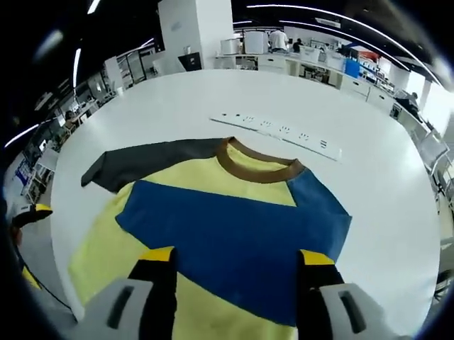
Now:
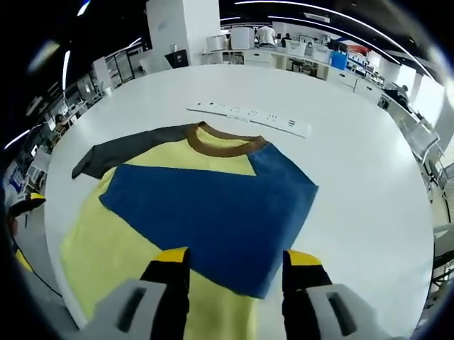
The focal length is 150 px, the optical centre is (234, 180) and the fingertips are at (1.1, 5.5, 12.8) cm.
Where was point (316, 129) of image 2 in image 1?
[346, 151]
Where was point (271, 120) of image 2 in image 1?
[303, 140]
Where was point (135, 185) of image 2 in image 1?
[159, 209]
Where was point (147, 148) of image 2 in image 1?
[170, 163]
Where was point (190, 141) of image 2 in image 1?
[220, 160]
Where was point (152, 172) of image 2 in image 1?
[179, 194]
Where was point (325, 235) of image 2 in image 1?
[355, 264]
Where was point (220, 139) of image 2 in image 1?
[254, 160]
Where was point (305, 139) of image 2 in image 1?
[337, 163]
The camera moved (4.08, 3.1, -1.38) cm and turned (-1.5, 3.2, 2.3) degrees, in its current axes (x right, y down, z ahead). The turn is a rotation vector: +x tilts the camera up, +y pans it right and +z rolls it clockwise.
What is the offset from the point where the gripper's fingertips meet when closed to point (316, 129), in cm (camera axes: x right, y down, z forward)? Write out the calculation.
In image 1: (346, 151)
Lens distortion: too large to triangulate
Estimated depth ≈ 26.1 cm
Right of the camera ≈ 16.9 cm
Down from the camera ≈ -10.5 cm
From the fingertips = (right, down, depth) − fingertips = (16.9, -10.5, 26.1) − (1.1, 5.5, 12.8) = (15.8, -16.0, 13.3) cm
Between the fingers? no
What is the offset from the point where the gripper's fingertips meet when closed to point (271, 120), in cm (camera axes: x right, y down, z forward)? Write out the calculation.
In image 1: (303, 140)
Lens distortion: too large to triangulate
Estimated depth ≈ 28.0 cm
Right of the camera ≈ 7.5 cm
Down from the camera ≈ -12.3 cm
From the fingertips = (right, down, depth) − fingertips = (7.5, -12.3, 28.0) − (1.1, 5.5, 12.8) = (6.4, -17.8, 15.2) cm
Between the fingers? no
